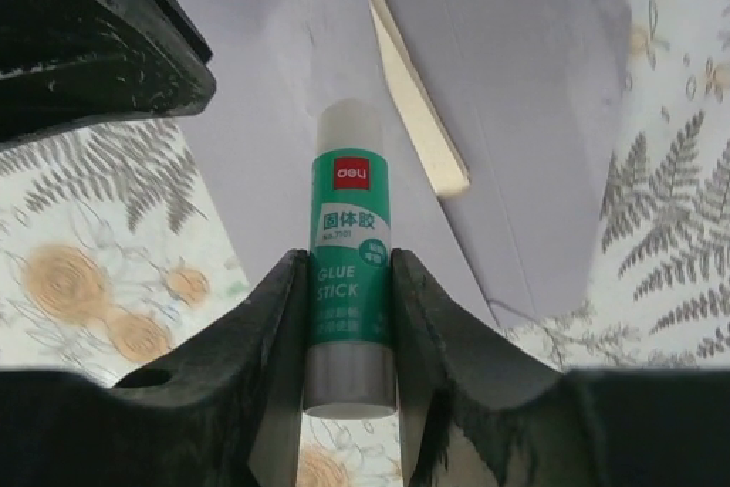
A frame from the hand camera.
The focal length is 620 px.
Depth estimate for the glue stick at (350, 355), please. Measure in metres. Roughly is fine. Its depth is about 0.12 m.
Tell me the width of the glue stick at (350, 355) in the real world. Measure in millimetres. Somewhere near 17 mm.
